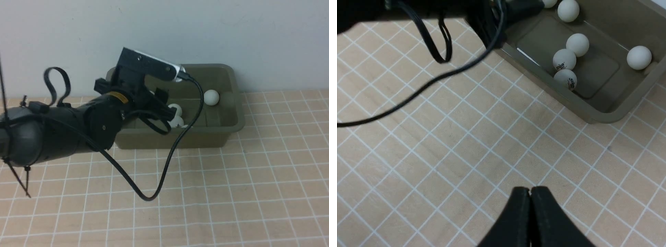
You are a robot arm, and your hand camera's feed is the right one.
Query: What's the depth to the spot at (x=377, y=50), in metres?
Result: That's 0.591 m.
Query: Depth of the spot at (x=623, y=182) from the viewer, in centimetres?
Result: Somewhere near 46.6 cm.
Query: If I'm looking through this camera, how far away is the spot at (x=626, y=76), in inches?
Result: Around 21.2 in.
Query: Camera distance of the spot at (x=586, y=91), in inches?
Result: I'd estimate 21.0 in.
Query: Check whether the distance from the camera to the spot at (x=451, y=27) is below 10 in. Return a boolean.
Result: false
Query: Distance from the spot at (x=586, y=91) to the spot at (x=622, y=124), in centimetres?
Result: roughly 8.2 cm
